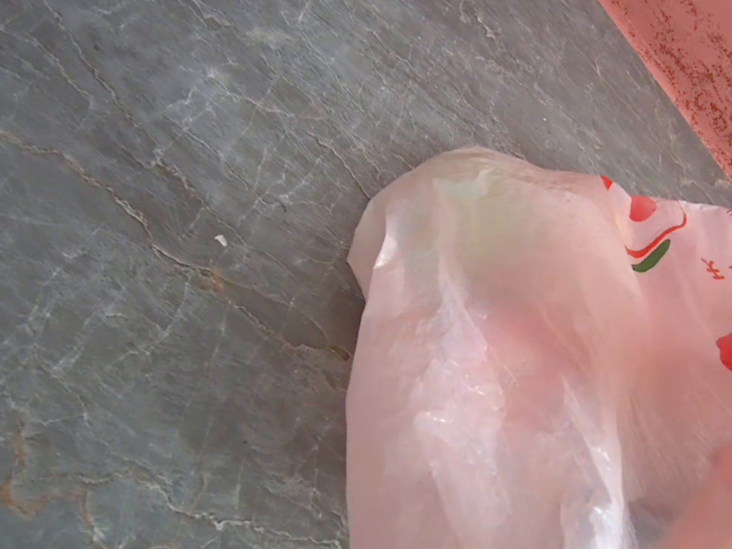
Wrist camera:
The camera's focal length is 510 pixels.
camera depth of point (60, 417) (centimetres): 20.2
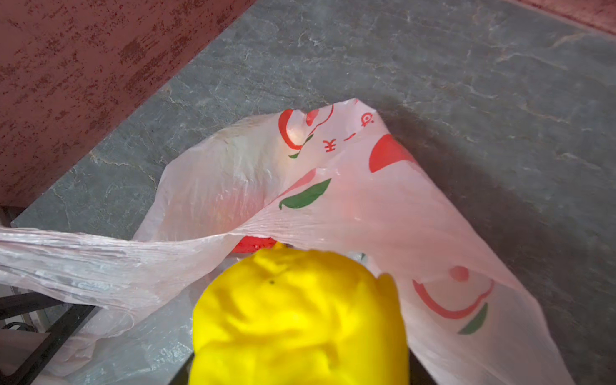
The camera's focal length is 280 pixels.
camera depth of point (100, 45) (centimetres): 40.8
